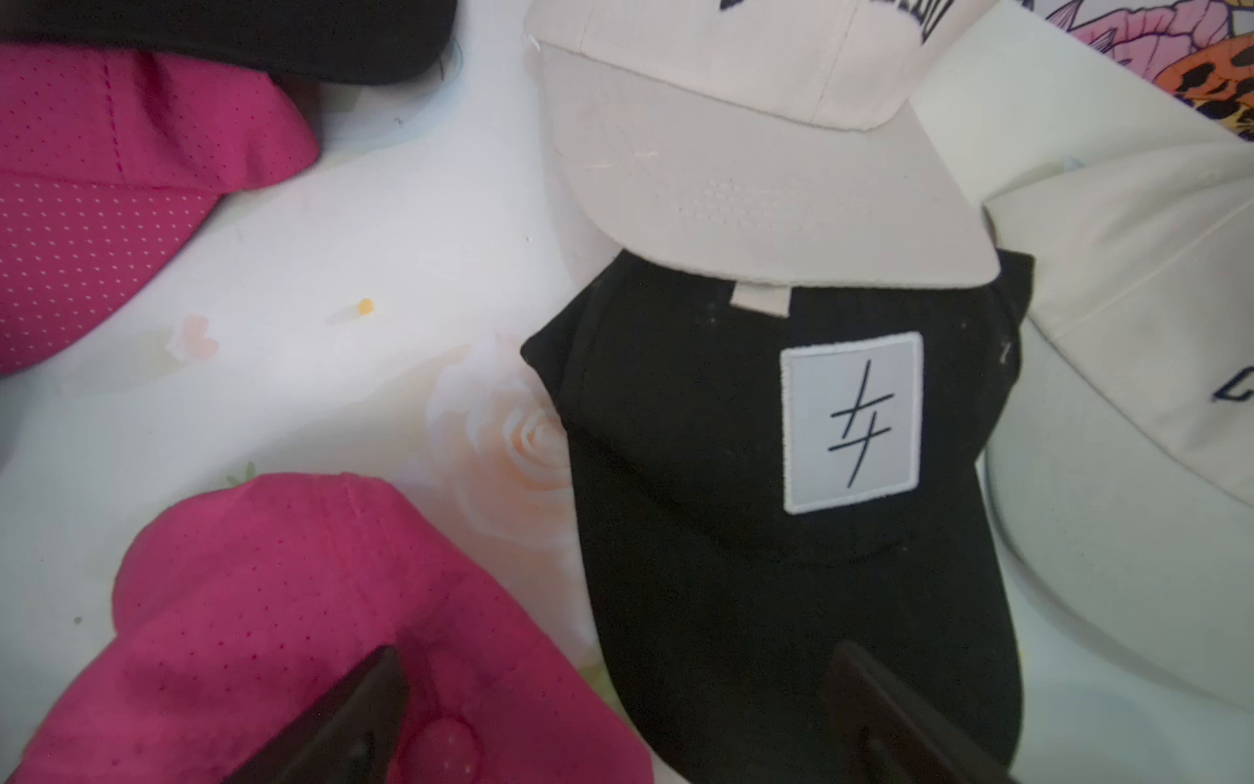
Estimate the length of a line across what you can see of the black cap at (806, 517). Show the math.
Real span: about 16.2 cm
Edge pixels: (578, 517), (985, 518)
Span in pixels = sqrt((985 - 578)^2 + (518 - 517)^2) = 407 px
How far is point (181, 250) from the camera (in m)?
0.166
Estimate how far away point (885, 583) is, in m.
0.154
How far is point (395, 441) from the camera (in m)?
0.164
